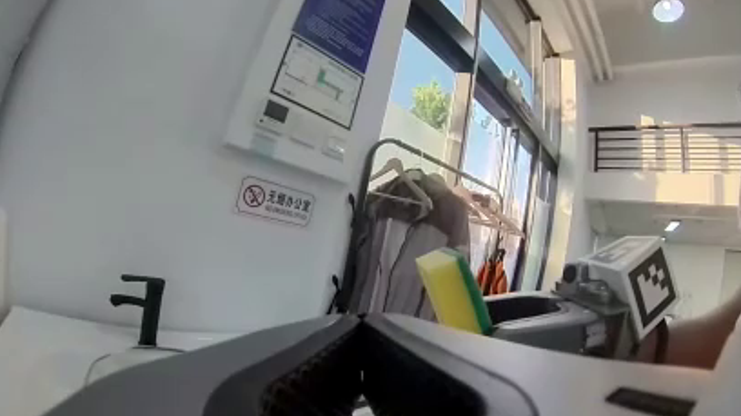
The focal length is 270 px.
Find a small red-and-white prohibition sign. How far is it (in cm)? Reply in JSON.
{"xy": [273, 200], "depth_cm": 82.6}
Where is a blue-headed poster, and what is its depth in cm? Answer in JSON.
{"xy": [340, 37], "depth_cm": 90.0}
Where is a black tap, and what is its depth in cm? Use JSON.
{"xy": [148, 302], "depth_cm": 52.3}
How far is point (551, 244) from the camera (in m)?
3.29
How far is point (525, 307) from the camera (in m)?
0.24
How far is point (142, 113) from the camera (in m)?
0.60
